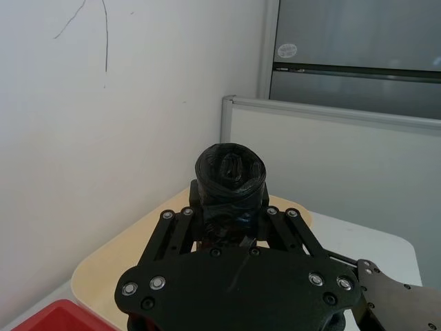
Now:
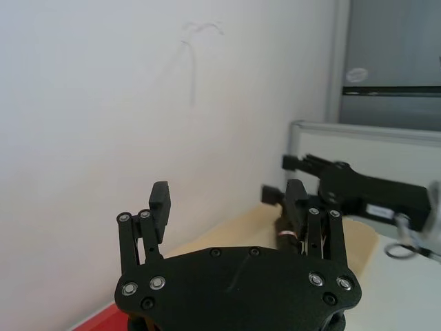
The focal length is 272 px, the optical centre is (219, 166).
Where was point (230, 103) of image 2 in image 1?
[157, 72]
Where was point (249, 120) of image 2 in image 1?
[178, 92]
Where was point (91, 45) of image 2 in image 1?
out of view
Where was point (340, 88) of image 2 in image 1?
[271, 63]
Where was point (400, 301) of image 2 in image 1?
hidden
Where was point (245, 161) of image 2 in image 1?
[175, 138]
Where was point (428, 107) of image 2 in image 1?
[348, 86]
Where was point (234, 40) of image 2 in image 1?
out of view
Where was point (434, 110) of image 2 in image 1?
[353, 90]
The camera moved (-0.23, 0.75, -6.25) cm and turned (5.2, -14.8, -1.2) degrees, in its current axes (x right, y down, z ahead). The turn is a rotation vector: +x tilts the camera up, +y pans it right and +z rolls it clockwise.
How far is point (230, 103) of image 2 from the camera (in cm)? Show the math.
In image 1: (157, 72)
Lens distortion: small
Corrected for the turn = (157, 72) rotated by (-5.2, 14.8, 1.2) degrees = (231, 100)
Shift in y = 100 - 103 = -3 px, too small to triangulate
Depth: about 58.9 cm
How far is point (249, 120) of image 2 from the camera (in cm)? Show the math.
In image 1: (178, 92)
Lens distortion: small
Corrected for the turn = (178, 92) rotated by (-5.2, 14.8, 1.2) degrees = (250, 118)
Shift in y = 118 - 120 = -2 px, too small to triangulate
Depth: about 65.4 cm
